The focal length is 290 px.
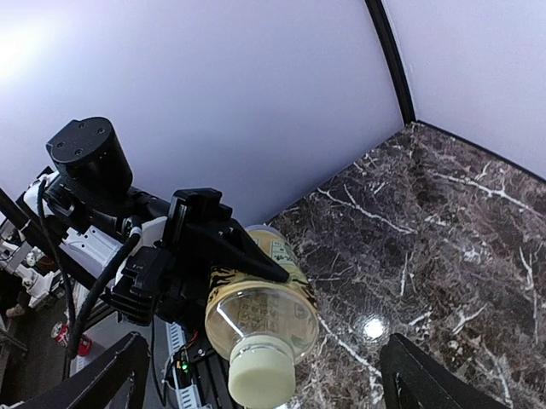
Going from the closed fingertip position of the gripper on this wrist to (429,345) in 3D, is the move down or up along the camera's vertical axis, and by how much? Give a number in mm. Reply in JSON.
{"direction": "down", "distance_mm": 154}

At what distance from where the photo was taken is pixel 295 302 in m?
0.158

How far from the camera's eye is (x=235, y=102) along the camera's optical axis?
60.9 centimetres

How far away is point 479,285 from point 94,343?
36.59 inches

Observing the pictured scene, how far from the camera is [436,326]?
1.188 feet

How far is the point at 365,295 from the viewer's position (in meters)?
0.464

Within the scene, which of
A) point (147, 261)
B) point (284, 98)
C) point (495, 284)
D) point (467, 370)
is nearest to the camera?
point (147, 261)

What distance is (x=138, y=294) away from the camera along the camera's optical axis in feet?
0.466

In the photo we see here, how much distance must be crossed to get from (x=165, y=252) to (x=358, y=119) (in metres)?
0.686

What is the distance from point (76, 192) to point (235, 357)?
0.195m

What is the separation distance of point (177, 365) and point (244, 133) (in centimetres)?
52.4

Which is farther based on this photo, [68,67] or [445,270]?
[68,67]

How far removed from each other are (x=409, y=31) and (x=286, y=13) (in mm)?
306

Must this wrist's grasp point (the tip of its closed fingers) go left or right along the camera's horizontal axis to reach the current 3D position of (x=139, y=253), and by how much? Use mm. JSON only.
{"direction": "left", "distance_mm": 79}

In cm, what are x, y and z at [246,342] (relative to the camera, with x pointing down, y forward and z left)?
(6.4, 12.5, 0.9)

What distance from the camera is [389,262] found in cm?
48.5

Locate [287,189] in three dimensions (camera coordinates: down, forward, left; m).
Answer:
(-0.040, 0.755, -0.057)

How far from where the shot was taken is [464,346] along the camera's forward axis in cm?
31.8

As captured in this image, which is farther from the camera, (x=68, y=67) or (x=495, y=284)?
(x=68, y=67)

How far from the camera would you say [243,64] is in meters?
0.575

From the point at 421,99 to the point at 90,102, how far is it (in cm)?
81.3

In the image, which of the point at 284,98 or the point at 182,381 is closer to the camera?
the point at 182,381

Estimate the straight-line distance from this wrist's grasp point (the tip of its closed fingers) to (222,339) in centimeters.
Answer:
6.6

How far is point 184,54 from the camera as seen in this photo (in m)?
0.525

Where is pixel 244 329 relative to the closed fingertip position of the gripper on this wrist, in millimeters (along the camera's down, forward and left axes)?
(12, 48, 11)

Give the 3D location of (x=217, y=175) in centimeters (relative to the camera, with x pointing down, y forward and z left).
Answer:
(-7.0, 67.4, 11.0)

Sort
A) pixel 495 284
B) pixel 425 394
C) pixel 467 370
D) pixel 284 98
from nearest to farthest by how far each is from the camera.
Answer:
pixel 425 394
pixel 467 370
pixel 495 284
pixel 284 98
